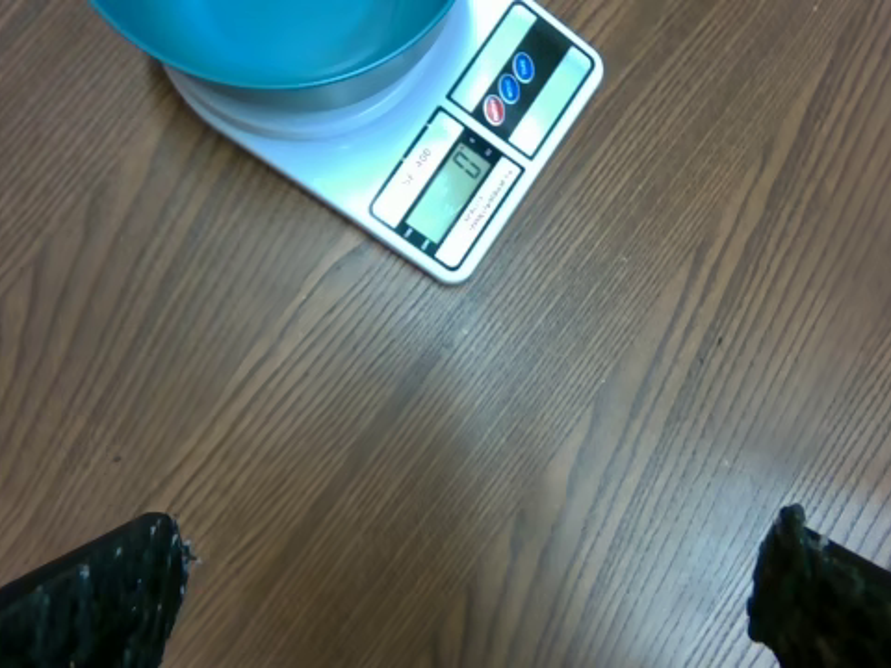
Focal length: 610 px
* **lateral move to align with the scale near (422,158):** Left by 2.9 cm
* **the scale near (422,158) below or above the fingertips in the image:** Above
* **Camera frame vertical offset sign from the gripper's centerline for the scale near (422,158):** Up
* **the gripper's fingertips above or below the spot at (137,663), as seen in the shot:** Above
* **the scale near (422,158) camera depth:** 30.9 cm
